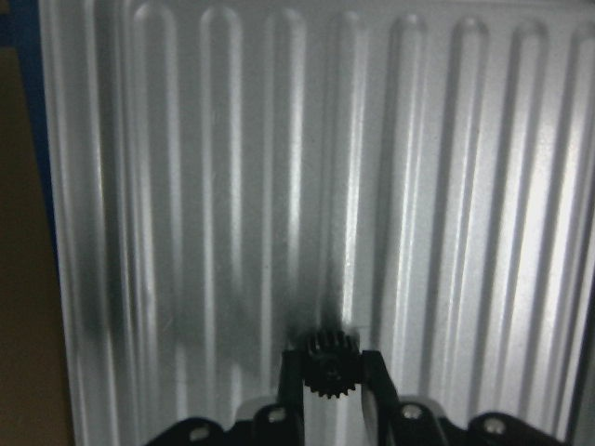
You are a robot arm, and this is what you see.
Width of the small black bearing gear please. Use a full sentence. A grasp on the small black bearing gear requires a jaw opening of about 0.019 m.
